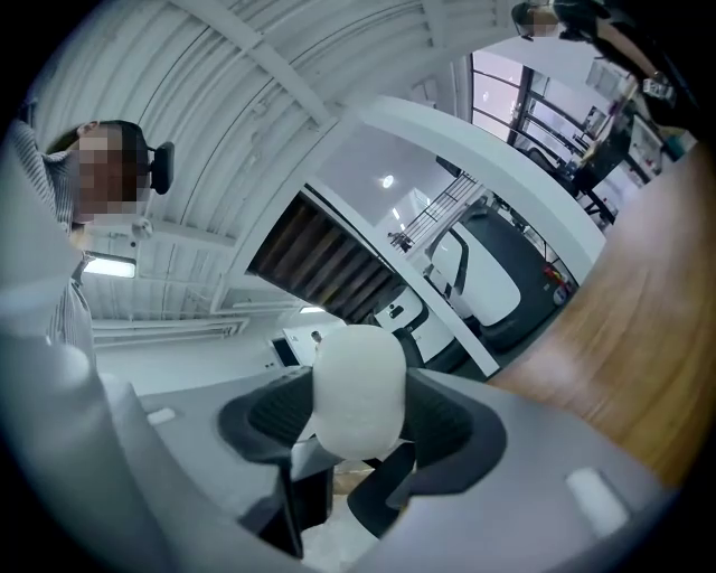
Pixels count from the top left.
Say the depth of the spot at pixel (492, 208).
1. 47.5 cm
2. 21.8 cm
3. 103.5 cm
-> 3. 103.5 cm
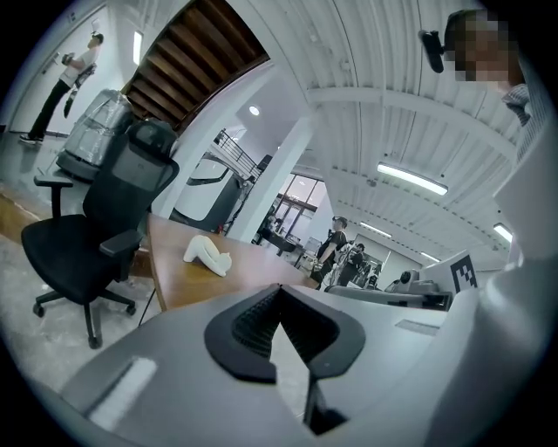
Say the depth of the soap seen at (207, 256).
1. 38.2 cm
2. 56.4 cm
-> 1. 38.2 cm
